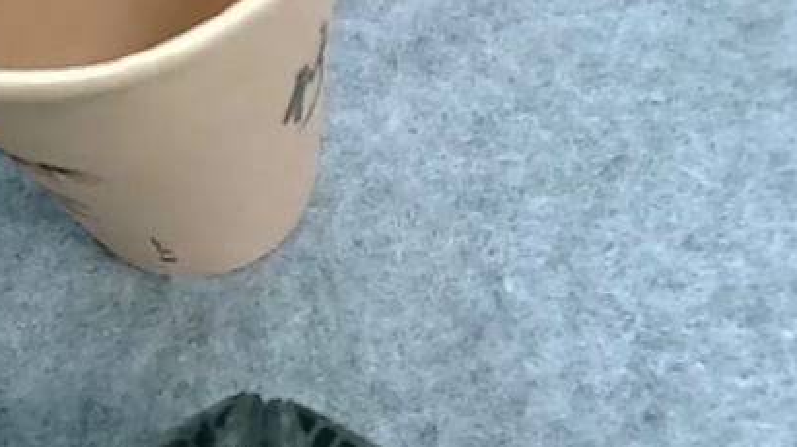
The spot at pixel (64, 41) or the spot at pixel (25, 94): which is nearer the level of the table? the spot at pixel (64, 41)
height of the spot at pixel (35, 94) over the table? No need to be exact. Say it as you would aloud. nine centimetres
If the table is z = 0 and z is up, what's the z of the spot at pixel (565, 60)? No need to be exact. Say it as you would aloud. zero centimetres
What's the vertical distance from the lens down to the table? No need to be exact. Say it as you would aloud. seventeen centimetres
